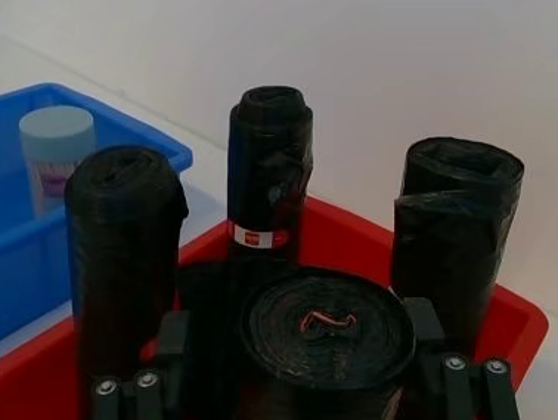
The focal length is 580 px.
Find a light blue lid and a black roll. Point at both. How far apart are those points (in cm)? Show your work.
Light blue lid: at (58, 135), depth ≈ 38.9 cm
Black roll: at (455, 209), depth ≈ 22.2 cm
Gap across the image ≈ 21.9 cm
Depth gap = 38.9 - 22.2 = 16.7 cm
Straight-line distance = √(gap across the image² + depth gap²) = √(21.9² + 16.7²) = 27.5 cm
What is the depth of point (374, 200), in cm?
47.2
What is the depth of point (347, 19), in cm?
42.8
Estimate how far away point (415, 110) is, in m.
0.419
